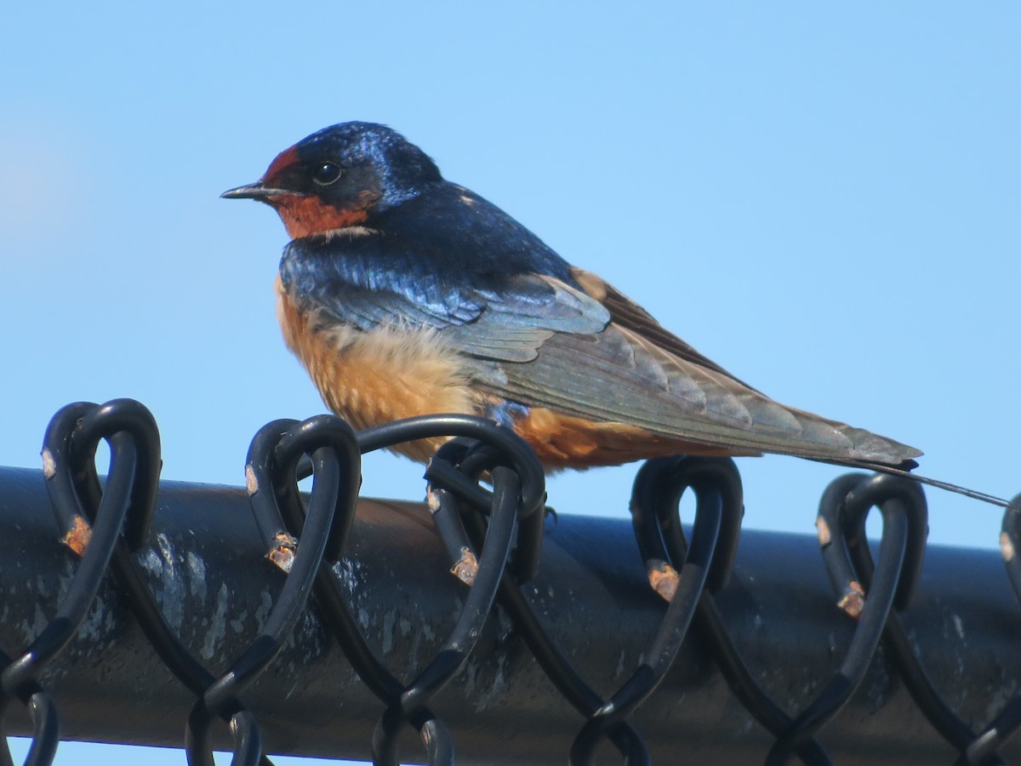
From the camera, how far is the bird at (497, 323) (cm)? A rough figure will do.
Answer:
41 centimetres.
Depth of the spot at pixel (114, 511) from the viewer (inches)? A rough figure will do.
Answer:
9 inches.
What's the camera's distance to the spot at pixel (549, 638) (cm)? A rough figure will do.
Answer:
24 centimetres.
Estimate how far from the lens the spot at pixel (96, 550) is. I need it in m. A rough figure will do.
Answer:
0.22 metres.
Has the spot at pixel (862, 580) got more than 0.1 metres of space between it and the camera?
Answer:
Yes.
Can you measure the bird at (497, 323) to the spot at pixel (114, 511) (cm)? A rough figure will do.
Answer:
19 centimetres.
